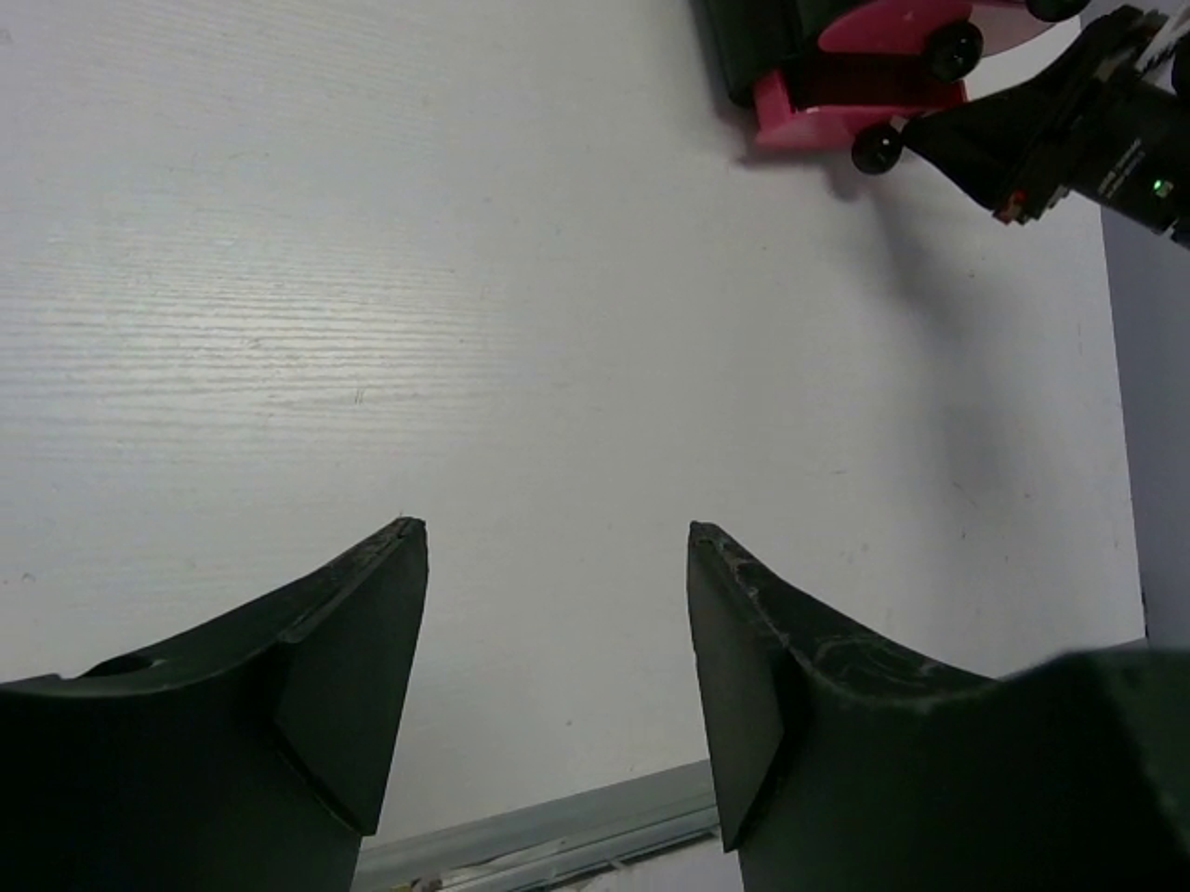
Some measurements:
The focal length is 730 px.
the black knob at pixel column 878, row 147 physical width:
3cm
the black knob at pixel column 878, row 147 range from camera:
45cm
